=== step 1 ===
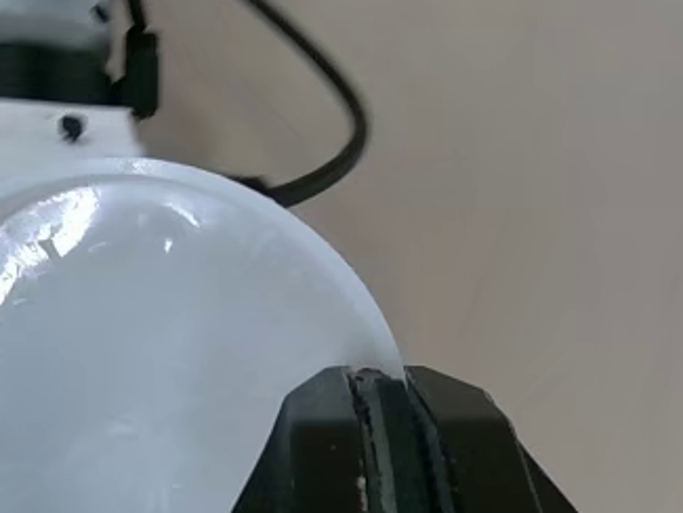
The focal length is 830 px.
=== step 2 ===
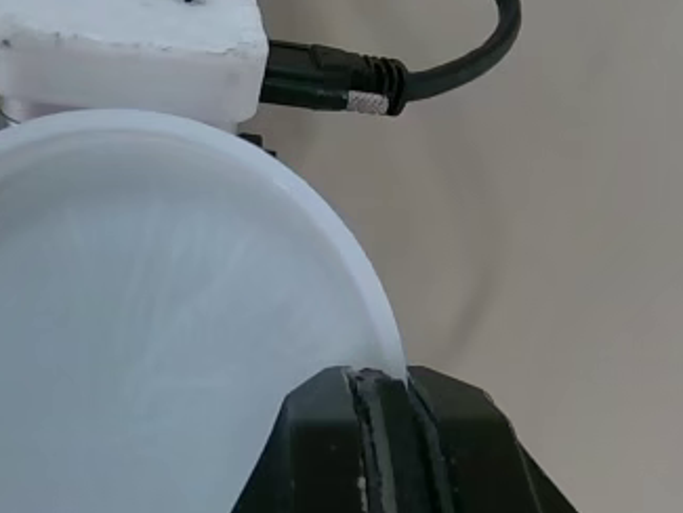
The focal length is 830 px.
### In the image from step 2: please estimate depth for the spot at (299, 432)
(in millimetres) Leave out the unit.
72

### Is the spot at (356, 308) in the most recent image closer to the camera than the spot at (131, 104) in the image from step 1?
Yes

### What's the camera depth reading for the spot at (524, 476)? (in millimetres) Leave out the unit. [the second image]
68

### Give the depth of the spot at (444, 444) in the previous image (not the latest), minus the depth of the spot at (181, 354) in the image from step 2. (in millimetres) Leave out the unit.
-33

